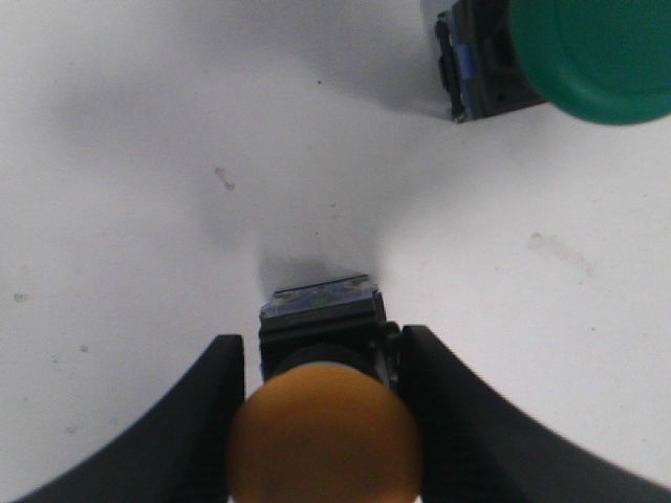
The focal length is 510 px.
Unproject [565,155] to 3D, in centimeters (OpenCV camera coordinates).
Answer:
(7.3, -2.3, 16.4)

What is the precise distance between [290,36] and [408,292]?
91mm

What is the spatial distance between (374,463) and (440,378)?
19 millimetres

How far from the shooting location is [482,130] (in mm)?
164

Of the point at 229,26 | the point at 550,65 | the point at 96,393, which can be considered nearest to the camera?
the point at 550,65

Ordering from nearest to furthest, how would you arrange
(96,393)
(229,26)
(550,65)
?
(550,65) → (229,26) → (96,393)

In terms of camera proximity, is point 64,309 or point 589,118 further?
point 64,309

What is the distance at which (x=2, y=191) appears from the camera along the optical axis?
0.170m

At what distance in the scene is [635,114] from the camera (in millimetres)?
89

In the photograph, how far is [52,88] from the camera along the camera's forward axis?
0.164 metres

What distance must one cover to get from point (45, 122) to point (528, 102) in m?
0.146

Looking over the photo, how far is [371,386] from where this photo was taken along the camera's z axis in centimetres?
9.8

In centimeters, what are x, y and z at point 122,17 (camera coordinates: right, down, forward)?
(-6.6, -6.5, 16.0)

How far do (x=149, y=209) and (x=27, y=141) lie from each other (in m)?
0.044

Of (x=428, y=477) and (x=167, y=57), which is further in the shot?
(x=167, y=57)

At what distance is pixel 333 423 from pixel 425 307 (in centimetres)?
8.7

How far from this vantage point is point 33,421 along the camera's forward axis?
0.601 feet

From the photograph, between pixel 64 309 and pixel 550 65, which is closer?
pixel 550 65

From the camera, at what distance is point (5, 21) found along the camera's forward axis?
0.529 feet

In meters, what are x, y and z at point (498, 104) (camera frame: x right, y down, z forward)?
(0.039, -0.030, 0.124)

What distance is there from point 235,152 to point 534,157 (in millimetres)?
96

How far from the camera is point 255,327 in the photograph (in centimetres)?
17.7

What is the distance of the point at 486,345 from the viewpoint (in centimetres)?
17.6
